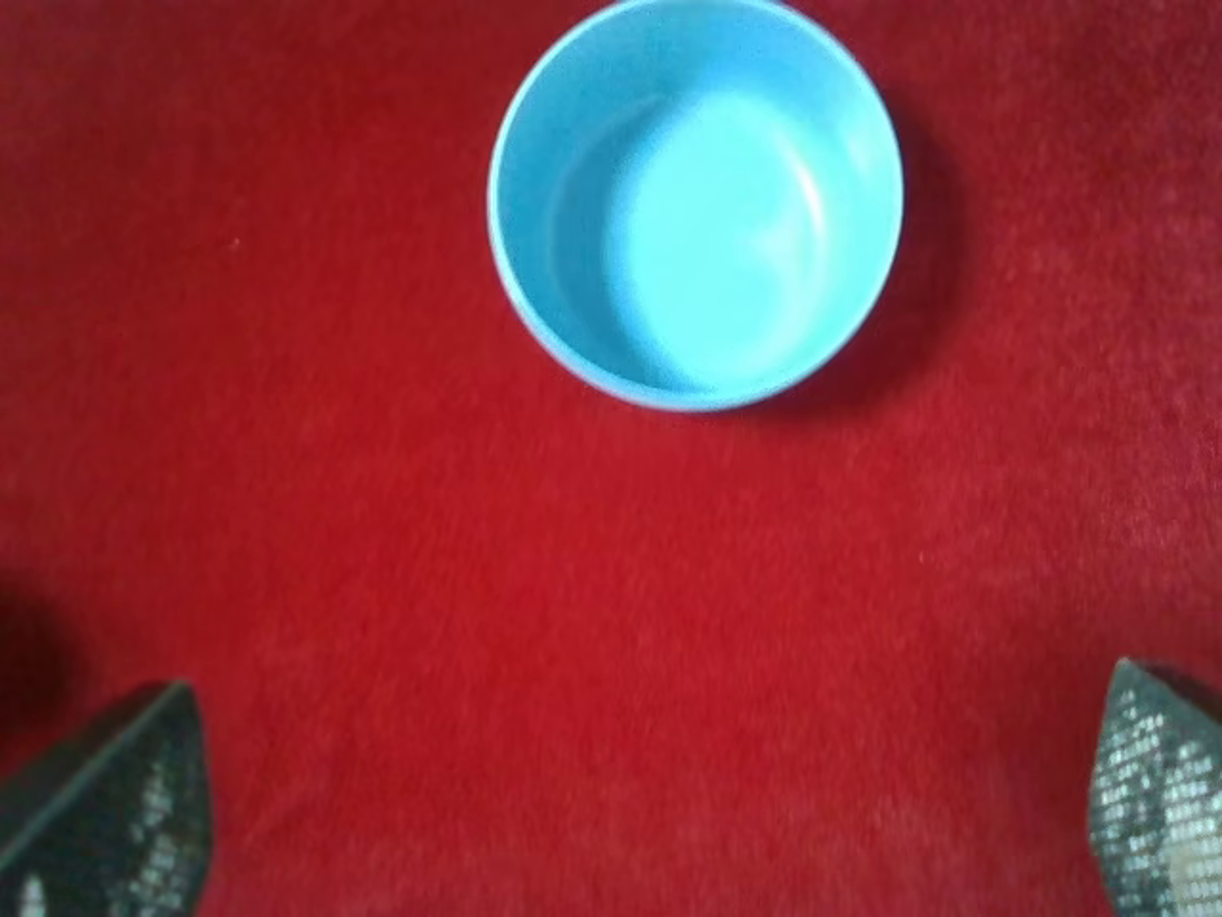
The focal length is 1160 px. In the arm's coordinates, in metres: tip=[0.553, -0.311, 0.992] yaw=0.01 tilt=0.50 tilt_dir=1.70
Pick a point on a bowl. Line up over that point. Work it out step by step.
Bowl: at (695, 201)
Where the gripper would land: (644, 628)
Offset right in the picture ~ 0.015 m
Offset up in the picture ~ 0.137 m
Picture right, in the arm's axes = (cos(yaw), sin(yaw)) = (cos(0.01), sin(0.01)) = (1.000, 0.010)
Picture up, in the arm's axes = (-sin(yaw), cos(yaw)) = (-0.010, 1.000)
Move = offset right * picture right + offset up * picture up = 0.015 * (1.000, 0.010) + 0.137 * (-0.010, 1.000) = (0.014, 0.137) m
Target = tip + move = (0.553, -0.311) + (0.014, 0.137) = (0.567, -0.174) m
Distance to move = sqrt(0.014**2 + 0.137**2) = 0.138 m
Lined up to begin with (within 0.02 m)? 0.138 >= 0.02, so no
